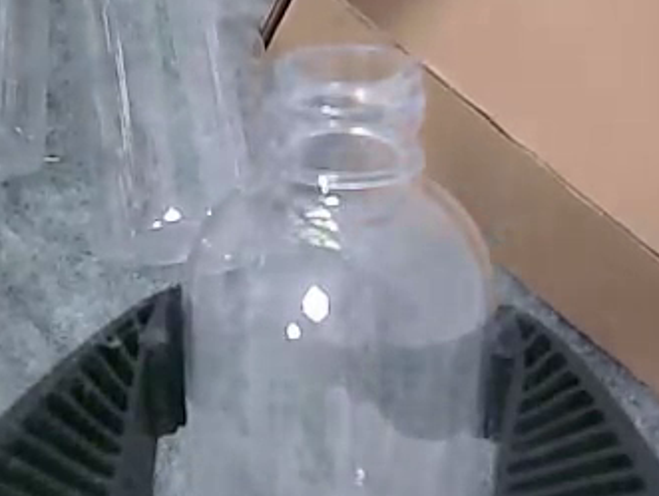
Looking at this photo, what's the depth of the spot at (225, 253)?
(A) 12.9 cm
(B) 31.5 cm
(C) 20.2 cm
A

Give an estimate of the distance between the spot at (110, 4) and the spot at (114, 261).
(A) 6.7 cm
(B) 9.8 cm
A

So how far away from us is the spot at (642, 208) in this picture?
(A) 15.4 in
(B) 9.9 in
B

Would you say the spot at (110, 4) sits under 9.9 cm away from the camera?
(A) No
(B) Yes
A

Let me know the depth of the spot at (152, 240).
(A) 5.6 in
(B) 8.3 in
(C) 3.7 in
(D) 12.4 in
B

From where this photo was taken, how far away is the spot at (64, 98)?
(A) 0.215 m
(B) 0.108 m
A

